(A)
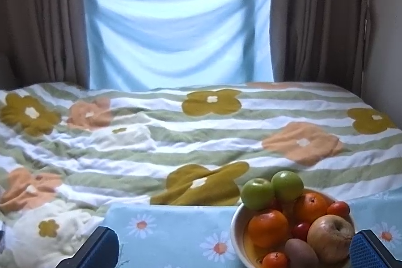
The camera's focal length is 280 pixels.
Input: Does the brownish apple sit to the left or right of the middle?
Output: right
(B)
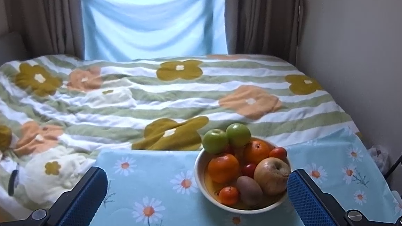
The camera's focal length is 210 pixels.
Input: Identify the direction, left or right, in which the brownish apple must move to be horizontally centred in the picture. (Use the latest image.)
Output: left
